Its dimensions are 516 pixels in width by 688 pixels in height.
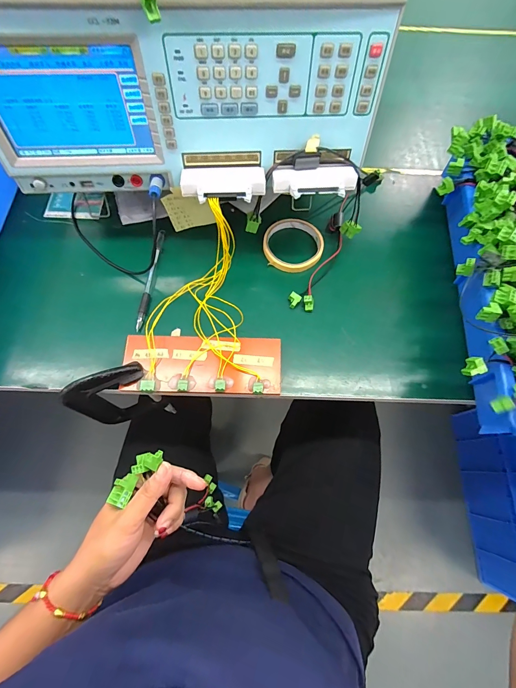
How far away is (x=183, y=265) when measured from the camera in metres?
0.469

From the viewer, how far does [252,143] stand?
356mm

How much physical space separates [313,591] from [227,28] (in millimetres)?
637

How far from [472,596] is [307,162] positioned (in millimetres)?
1242

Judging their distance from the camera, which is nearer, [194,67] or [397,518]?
[194,67]

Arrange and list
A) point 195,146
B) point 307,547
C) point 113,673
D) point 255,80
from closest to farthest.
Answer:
point 113,673, point 255,80, point 195,146, point 307,547

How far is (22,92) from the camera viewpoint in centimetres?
30.8

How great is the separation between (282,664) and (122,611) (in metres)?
0.144

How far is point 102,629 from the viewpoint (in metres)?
0.261

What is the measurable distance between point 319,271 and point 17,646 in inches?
20.53

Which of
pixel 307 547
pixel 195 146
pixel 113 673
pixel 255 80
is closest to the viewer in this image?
pixel 113 673

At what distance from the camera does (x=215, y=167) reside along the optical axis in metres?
0.375

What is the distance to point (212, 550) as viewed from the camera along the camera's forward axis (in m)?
0.441

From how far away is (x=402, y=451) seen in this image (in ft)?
3.327

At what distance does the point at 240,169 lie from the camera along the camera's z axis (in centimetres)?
37.3

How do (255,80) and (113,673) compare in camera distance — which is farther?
(255,80)

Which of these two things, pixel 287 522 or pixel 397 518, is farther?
pixel 397 518

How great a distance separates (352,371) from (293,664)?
289 millimetres

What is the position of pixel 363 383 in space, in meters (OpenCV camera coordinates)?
(0.136, 0.050, 0.405)

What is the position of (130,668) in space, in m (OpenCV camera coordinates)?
(-0.094, 0.240, 0.233)

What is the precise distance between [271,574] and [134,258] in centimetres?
47.0

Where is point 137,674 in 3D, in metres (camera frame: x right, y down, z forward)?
(-0.088, 0.241, 0.231)

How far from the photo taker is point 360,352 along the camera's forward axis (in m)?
0.425
